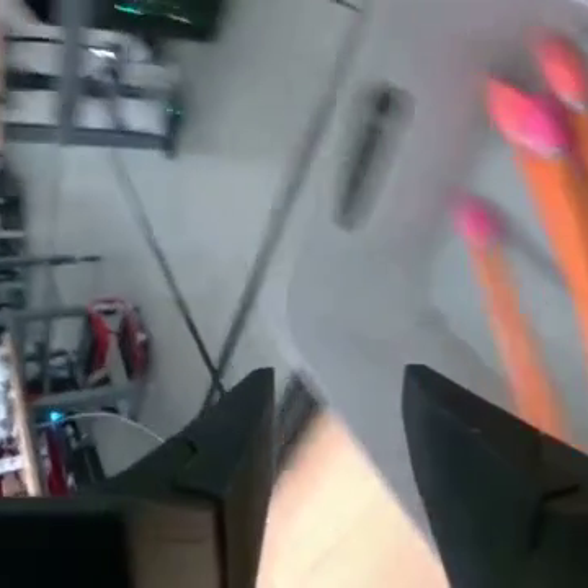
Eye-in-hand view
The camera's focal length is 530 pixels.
gripper move toward the pink eraser cap at x=477, y=226: 7 cm right; 1 cm up; 11 cm forward.
